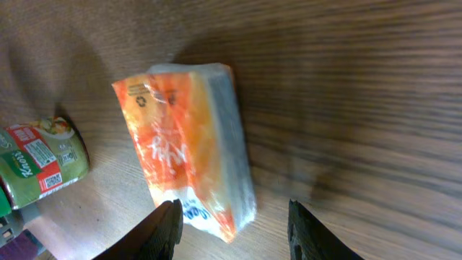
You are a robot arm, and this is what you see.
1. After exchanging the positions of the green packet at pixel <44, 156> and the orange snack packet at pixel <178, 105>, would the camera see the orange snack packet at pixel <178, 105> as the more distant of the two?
yes
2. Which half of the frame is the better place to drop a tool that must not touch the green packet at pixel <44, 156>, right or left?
right
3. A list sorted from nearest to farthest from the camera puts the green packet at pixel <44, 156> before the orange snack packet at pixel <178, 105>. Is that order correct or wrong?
wrong
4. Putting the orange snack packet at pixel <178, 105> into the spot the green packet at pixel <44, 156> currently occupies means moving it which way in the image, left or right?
left
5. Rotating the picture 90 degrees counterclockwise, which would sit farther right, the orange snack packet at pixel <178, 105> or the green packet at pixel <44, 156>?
the green packet
